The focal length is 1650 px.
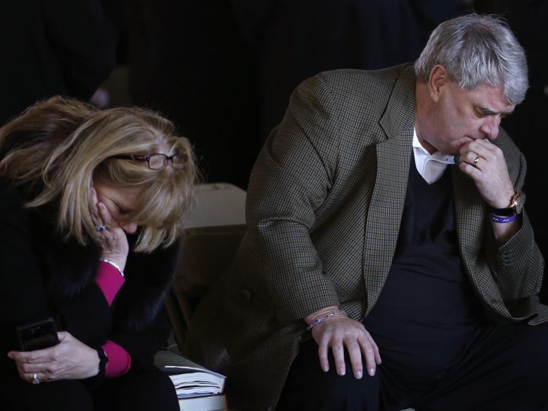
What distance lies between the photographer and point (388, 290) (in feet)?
15.3

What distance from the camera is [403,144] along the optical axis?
4.67 m

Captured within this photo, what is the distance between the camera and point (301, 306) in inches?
171

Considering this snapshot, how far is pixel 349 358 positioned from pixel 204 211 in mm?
1953

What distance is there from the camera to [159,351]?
4873 mm

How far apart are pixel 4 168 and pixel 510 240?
160 centimetres

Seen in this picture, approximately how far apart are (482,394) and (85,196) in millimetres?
1531

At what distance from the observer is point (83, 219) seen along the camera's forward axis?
3.77 m

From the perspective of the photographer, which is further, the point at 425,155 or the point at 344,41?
the point at 344,41

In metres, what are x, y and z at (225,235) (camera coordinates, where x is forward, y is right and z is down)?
(5.75, -0.17, 0.11)

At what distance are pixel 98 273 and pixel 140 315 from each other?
0.67ft

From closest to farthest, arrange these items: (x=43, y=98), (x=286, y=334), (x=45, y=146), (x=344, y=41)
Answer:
(x=45, y=146) → (x=286, y=334) → (x=43, y=98) → (x=344, y=41)

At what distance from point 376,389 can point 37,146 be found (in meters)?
1.15

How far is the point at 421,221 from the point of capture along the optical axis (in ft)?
16.0

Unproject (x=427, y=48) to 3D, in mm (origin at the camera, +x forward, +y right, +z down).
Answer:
(4690, 436, -448)

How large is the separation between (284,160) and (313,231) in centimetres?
26

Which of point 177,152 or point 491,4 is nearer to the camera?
point 177,152

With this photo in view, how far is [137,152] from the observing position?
3.87 meters

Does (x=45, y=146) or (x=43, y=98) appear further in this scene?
(x=43, y=98)

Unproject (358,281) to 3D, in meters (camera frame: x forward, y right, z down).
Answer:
(4.56, 0.23, 0.21)

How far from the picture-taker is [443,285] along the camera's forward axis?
15.8ft

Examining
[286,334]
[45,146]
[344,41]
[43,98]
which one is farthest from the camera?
[344,41]

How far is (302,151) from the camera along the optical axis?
4.57 m
